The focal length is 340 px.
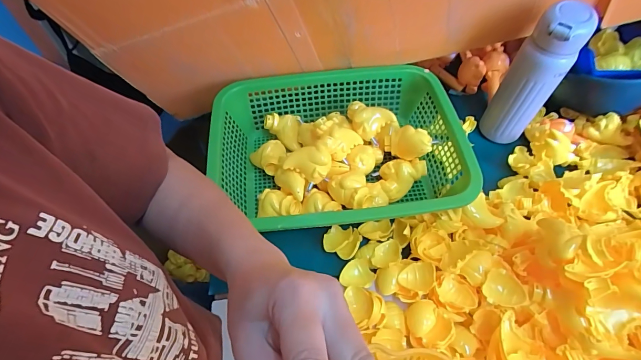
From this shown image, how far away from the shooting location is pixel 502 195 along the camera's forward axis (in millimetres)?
485

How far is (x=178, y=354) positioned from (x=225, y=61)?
0.411 m

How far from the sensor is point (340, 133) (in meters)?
0.497

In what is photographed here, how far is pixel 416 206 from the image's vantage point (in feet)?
1.362

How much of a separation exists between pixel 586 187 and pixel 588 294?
0.199m

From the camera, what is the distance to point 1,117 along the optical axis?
0.181 m

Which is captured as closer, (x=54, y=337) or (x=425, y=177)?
(x=54, y=337)

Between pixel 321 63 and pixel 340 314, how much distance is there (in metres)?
0.437

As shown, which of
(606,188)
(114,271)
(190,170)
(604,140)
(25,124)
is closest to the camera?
(25,124)

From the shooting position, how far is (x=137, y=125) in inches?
11.58

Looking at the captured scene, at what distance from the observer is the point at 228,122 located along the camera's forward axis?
52.3 cm

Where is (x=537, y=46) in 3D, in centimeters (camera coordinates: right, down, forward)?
(27.7, -17.1, 43.5)

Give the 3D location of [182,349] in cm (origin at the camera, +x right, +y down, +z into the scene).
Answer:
(-10.3, 12.6, 25.5)

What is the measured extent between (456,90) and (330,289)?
1.792ft

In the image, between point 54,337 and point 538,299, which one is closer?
point 54,337

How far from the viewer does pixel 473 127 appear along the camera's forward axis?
0.561 meters

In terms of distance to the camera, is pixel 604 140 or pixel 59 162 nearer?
pixel 59 162

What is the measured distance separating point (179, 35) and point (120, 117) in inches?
9.33

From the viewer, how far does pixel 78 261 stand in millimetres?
198

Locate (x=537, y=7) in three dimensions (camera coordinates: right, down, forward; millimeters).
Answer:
(291, -232, 458)

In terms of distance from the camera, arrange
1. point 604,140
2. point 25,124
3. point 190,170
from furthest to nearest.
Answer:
point 604,140
point 190,170
point 25,124

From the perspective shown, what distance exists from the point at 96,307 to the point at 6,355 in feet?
0.153

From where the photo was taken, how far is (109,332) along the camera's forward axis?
204 millimetres
